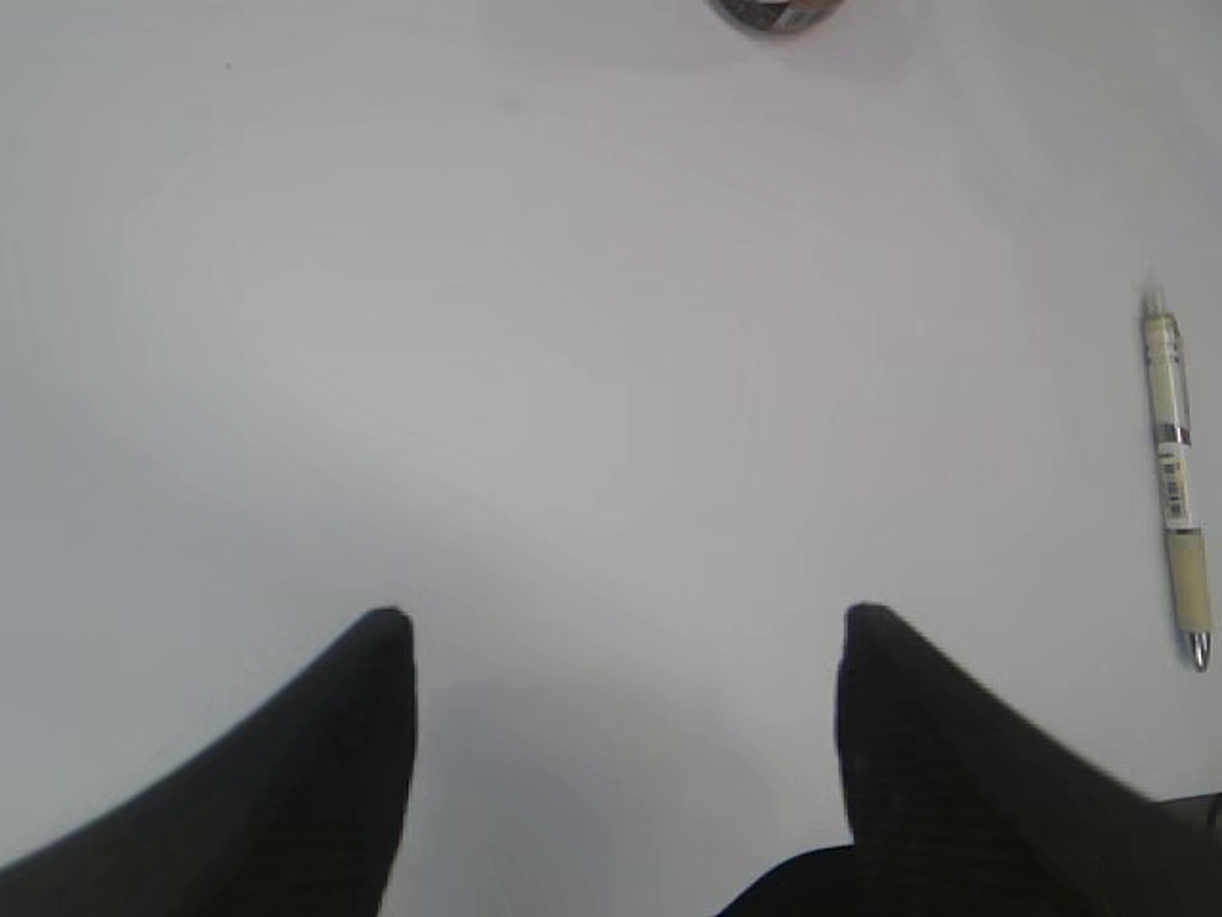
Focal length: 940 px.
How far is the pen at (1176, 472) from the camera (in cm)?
35.1
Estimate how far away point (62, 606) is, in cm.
27.2
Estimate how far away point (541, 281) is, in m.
0.309
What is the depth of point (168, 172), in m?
0.285
